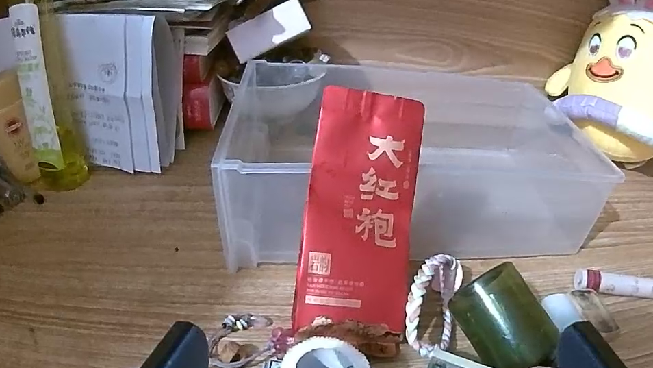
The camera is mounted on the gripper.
Prompt: Does nudging the tall red tea pouch on its left side, as the camera sees it, move it farther or closer, relative to the yellow plush chick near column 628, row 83?
[1] farther
[2] closer
Response: 2

Prompt: A horizontal line sweeps down the photo from the top edge. Which of the tall red tea pouch or the yellow plush chick does it touch first?
[1] the tall red tea pouch
[2] the yellow plush chick
Response: 2

Prompt: On a mirror-reversed display of this view, which side of the yellow plush chick would the tall red tea pouch show up on, left or right?
[1] left
[2] right
Response: 2

Prompt: To bring the camera into contact with one of the yellow plush chick or the tall red tea pouch, which needs less travel?
[1] the tall red tea pouch
[2] the yellow plush chick
Response: 1

Prompt: A time-of-flight sensor at the camera times light round trips. Which gives the shorter round trip: the yellow plush chick or the tall red tea pouch?
[1] the yellow plush chick
[2] the tall red tea pouch
Response: 2

